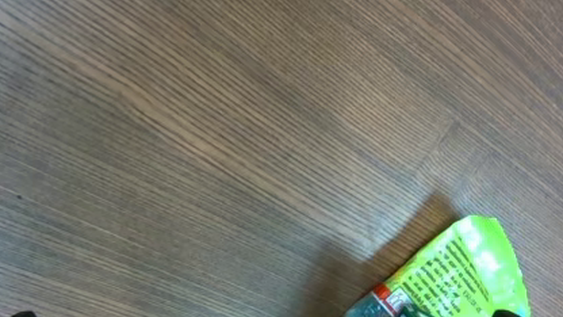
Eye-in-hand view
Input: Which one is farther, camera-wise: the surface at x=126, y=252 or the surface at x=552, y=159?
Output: surface at x=552, y=159
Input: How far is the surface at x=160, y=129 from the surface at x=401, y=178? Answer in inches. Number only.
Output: 5.6
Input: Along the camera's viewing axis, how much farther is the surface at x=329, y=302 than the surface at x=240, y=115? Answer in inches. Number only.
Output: 1.7
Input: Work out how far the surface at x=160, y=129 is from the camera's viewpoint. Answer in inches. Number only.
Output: 8.5
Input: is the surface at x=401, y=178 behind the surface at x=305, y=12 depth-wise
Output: Yes
